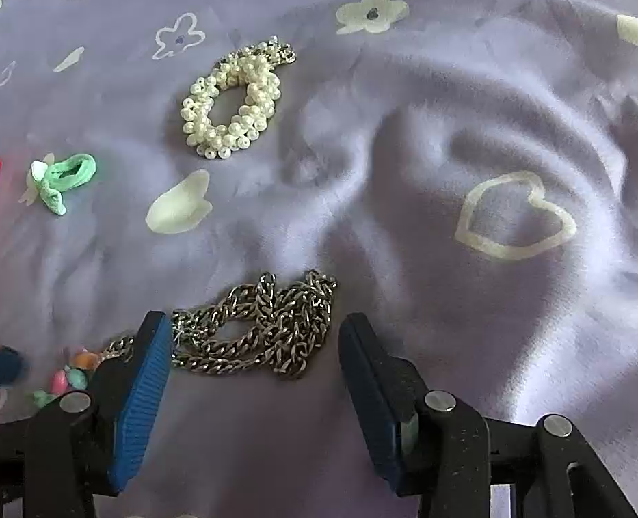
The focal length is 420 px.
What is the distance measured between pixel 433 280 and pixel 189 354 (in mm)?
88

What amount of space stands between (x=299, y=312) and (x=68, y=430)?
84 millimetres

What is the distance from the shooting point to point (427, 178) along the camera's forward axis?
0.145 m

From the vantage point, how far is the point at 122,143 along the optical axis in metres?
0.220

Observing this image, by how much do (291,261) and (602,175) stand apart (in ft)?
0.389

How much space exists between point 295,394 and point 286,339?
0.78 inches

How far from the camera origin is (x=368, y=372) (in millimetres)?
95

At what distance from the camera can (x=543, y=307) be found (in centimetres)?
9.6

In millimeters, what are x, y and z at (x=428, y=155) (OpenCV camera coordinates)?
(42, -37, 150)

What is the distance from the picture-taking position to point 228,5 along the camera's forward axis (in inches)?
10.20

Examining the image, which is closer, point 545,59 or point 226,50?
point 545,59

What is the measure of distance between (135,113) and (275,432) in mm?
208

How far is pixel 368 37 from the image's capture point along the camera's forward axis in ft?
0.615

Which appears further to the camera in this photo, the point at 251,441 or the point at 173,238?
the point at 173,238

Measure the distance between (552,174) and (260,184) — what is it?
0.380 feet

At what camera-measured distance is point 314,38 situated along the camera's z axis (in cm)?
20.9

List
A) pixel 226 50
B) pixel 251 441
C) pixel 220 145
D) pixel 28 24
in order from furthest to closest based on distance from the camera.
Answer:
pixel 28 24
pixel 226 50
pixel 220 145
pixel 251 441

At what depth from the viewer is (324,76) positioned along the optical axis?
0.608 feet

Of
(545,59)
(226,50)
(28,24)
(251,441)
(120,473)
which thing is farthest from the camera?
(28,24)

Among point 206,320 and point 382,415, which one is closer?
point 382,415

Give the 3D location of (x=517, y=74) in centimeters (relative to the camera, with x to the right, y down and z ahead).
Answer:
(8.5, -7.2, 14.8)

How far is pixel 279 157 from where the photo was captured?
179 millimetres

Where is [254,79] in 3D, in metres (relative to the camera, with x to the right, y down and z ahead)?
(-0.030, -0.089, 0.194)
